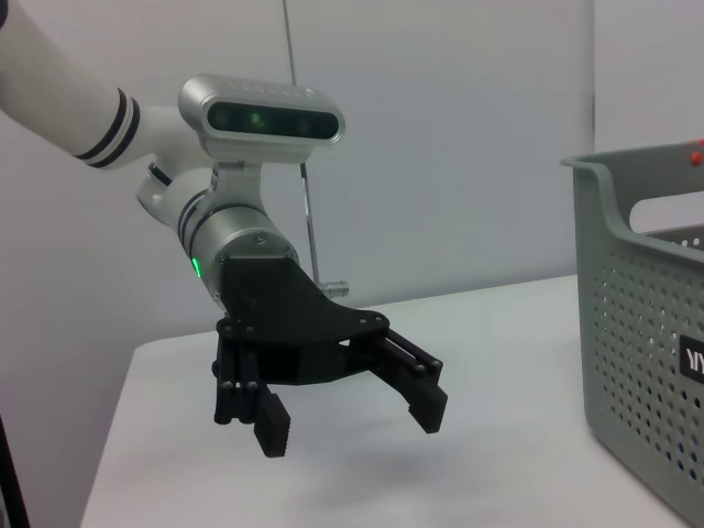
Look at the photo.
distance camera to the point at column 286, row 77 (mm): 806
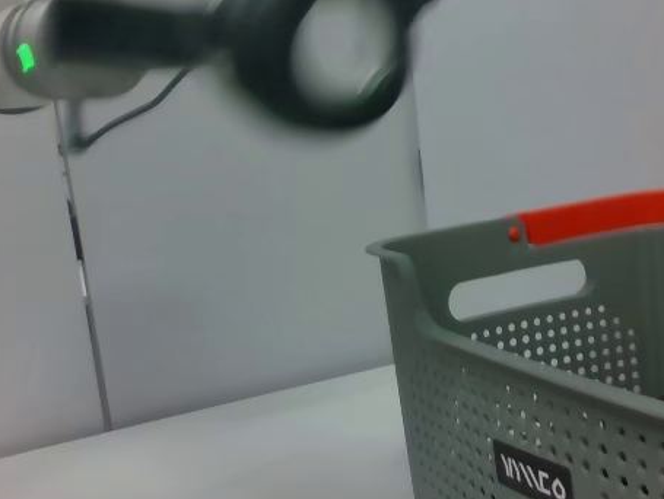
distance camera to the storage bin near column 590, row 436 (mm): 364
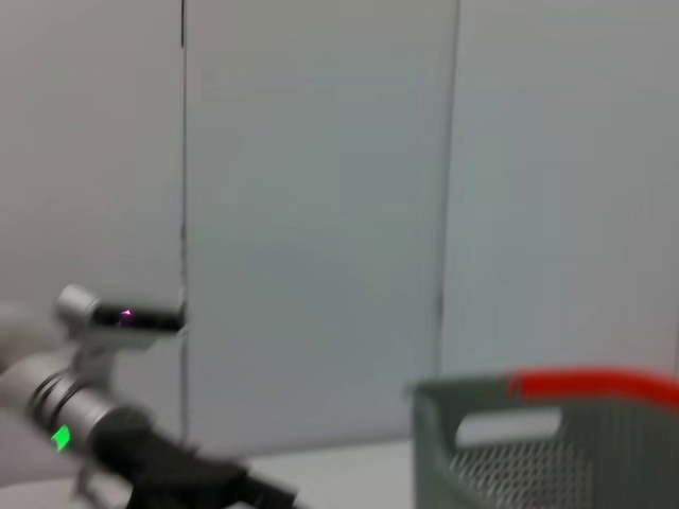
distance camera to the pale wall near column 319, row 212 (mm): 901
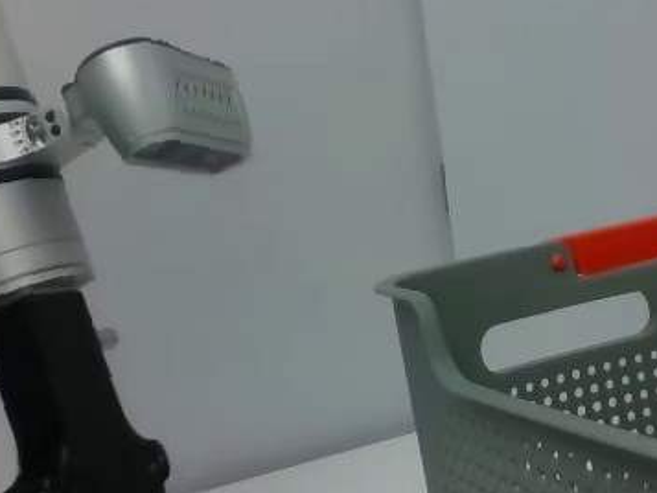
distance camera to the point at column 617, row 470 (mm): 379
